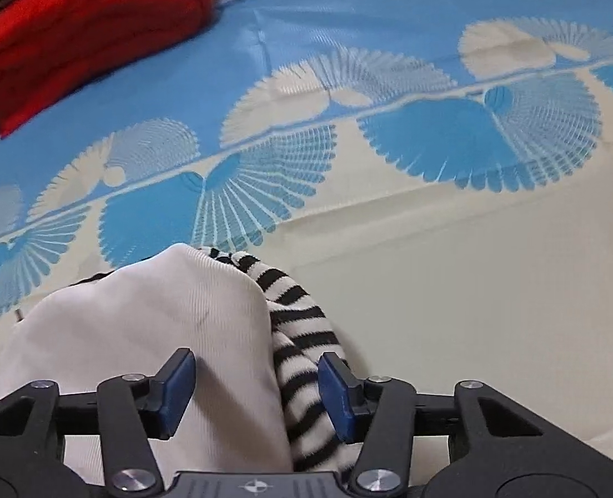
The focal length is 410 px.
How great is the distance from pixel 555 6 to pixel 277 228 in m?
0.566

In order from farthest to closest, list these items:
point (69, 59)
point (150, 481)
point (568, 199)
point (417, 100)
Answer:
point (69, 59)
point (417, 100)
point (568, 199)
point (150, 481)

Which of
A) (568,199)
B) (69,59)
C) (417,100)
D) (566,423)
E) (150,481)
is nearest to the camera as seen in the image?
(150,481)

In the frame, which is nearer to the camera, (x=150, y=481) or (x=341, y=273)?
(x=150, y=481)

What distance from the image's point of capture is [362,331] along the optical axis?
0.256 m

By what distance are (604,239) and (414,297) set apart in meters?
0.154

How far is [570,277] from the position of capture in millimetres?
236

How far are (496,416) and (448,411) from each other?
1.2 cm

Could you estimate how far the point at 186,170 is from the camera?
1.416ft

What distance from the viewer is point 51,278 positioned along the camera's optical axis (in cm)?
39.3

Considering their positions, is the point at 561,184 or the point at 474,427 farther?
the point at 561,184

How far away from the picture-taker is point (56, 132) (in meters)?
0.659

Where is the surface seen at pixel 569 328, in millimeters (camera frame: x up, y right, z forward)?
(-47, 166, 217)

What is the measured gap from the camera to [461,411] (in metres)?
0.079

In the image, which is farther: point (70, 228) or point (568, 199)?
point (70, 228)

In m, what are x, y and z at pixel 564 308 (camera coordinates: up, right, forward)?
(-0.035, 0.166, 0.226)

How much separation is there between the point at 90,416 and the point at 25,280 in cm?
43.9

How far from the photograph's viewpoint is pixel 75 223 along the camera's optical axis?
44.1cm

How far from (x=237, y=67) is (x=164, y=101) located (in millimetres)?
120

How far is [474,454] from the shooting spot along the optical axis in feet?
0.204

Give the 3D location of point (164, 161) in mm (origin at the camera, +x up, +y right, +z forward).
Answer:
(104, -164, 457)

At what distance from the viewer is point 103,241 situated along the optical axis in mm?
400

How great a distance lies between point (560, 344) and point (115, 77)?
2.787ft
